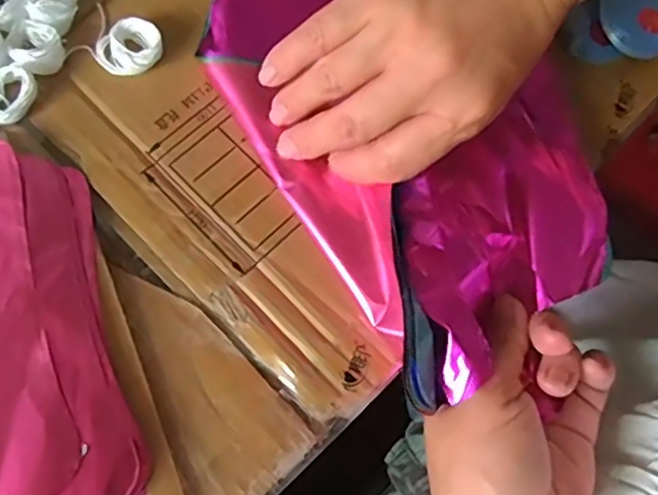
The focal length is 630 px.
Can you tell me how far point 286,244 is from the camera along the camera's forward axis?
303 mm

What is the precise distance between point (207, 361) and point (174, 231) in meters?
0.064

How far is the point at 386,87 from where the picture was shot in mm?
247

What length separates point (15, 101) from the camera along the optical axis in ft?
0.994

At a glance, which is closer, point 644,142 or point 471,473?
point 471,473

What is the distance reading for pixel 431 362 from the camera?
26.4 centimetres

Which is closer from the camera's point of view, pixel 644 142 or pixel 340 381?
pixel 340 381

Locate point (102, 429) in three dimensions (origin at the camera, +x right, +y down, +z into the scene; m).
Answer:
(-0.095, 0.076, 0.259)

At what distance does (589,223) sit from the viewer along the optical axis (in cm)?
30.1

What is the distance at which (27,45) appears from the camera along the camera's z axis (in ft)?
1.033

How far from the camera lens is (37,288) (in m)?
0.275

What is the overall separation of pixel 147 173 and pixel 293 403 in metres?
0.133

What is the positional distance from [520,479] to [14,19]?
0.327m

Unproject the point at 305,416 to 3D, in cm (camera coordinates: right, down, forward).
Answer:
(-1.1, 7.6, 28.4)

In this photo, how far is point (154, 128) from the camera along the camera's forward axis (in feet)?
1.037

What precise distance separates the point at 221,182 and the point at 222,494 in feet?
0.475

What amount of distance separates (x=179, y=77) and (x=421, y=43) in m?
0.144

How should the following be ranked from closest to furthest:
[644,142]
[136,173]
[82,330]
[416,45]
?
[416,45], [82,330], [136,173], [644,142]

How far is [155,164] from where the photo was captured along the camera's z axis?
311 mm

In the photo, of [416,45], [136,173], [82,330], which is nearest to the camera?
[416,45]

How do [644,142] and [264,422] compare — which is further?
[644,142]

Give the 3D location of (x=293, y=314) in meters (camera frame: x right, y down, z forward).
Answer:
(-0.017, 0.031, 0.294)

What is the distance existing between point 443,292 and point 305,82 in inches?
4.30
